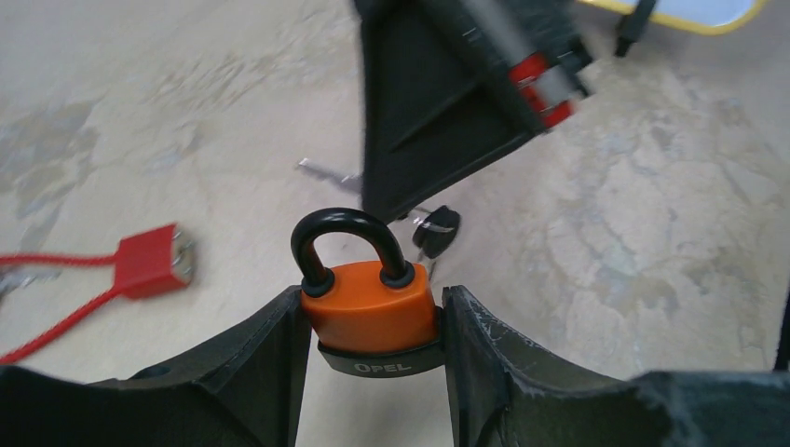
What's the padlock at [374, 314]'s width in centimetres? 4 cm
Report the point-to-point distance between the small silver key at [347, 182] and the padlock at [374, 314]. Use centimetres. 14 cm
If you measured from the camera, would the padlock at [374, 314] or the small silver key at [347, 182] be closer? the padlock
